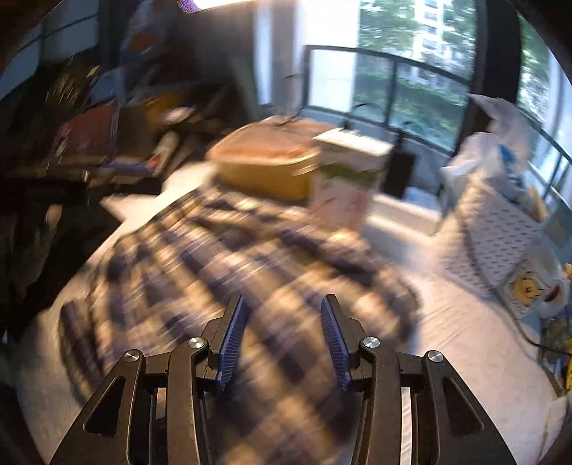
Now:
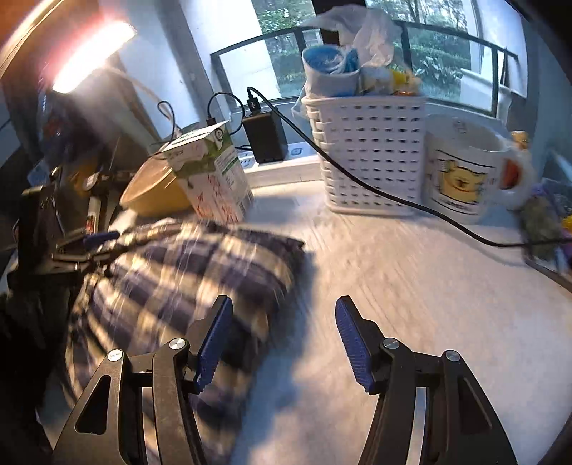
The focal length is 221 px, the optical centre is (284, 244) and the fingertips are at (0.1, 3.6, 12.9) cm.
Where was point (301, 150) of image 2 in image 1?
[417, 198]
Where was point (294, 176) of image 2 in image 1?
[408, 221]
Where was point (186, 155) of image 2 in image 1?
[345, 158]
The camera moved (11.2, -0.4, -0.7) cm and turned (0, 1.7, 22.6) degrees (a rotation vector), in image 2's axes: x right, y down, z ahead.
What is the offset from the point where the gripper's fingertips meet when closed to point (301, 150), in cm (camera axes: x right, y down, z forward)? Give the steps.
In image 1: (417, 198)
Lens distortion: too large to triangulate
Depth by eye ≈ 27.3 cm
Right of the camera ≈ 2.3 cm
Down from the camera ≈ -12.5 cm
From the fingertips = (right, down, depth) − fingertips = (2.3, -12.5, 27.3) − (0.1, 3.6, 12.9) = (2.2, -16.1, 14.4) cm
Would the fingertips close on that exact spot? no
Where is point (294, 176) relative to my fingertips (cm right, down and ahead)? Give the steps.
In image 1: (408, 221)
Lens distortion: too large to triangulate
Depth by eye ≈ 26.1 cm
Right of the camera ≈ 1.3 cm
Down from the camera ≈ -8.4 cm
From the fingertips = (right, down, depth) − fingertips = (1.3, -8.4, 26.1) − (0.1, 3.6, 12.9) = (1.2, -12.0, 13.2) cm
Would the fingertips close on that exact spot? no
